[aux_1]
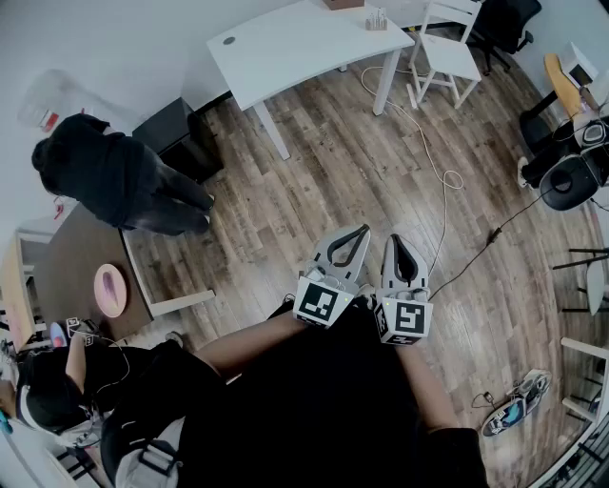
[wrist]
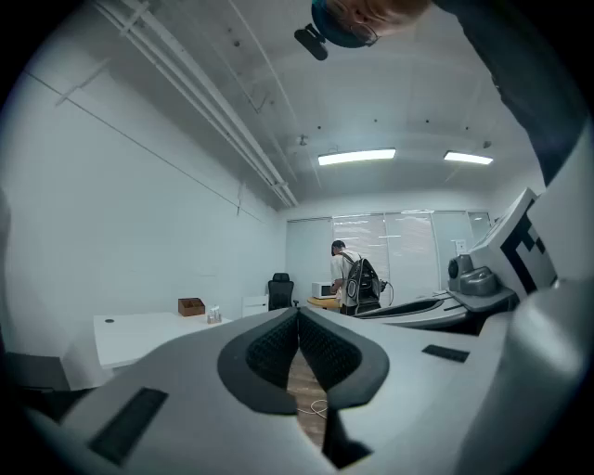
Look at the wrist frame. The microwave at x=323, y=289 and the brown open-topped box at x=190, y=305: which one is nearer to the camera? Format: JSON {"estimate": "brown open-topped box"}
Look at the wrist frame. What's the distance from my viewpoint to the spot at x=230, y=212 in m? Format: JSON {"estimate_m": 1.95}
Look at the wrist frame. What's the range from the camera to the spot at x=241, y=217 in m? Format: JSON {"estimate_m": 2.20}
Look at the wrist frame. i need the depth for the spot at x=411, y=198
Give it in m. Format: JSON {"estimate_m": 2.53}
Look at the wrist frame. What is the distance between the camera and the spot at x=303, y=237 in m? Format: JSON {"estimate_m": 3.11}
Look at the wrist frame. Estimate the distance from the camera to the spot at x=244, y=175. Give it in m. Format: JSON {"estimate_m": 2.31}
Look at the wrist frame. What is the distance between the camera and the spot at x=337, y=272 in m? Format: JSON {"estimate_m": 1.57}
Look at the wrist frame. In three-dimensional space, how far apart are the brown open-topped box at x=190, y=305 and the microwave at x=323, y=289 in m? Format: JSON {"estimate_m": 1.75}
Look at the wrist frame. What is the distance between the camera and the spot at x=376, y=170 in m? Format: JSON {"estimate_m": 2.91}
